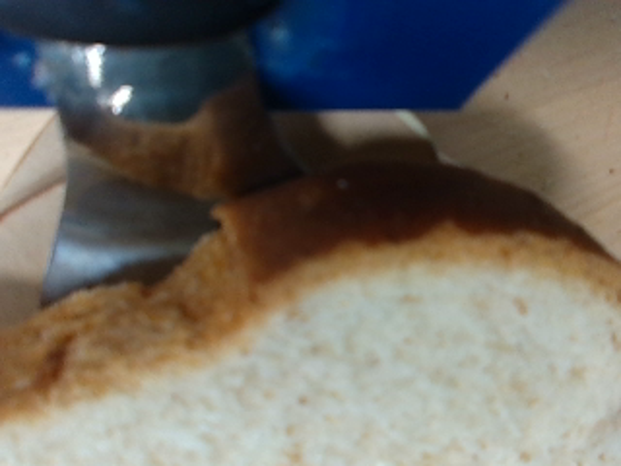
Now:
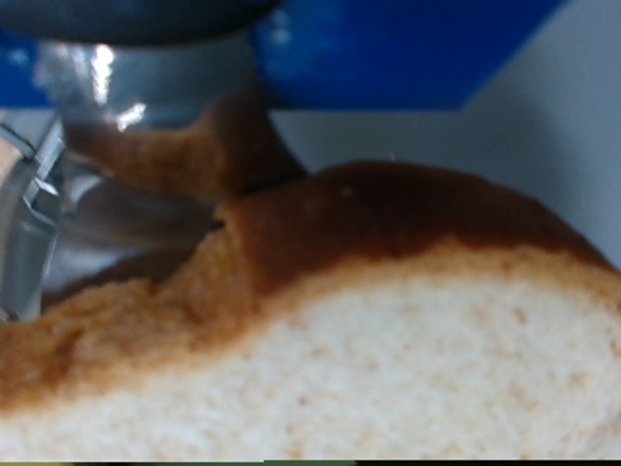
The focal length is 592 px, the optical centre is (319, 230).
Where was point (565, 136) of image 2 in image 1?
out of view
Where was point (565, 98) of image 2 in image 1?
out of view
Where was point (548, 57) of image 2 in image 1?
out of view
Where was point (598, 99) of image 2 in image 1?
out of view
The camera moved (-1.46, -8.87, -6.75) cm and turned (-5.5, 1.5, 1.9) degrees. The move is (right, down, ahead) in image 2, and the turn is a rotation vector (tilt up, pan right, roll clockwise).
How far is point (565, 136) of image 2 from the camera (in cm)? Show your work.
Match in image 1: out of view, so can't triangulate
Estimated depth ≈ 15.0 cm
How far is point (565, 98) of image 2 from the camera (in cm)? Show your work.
Match in image 1: out of view, so can't triangulate
Estimated depth ≈ 14.5 cm
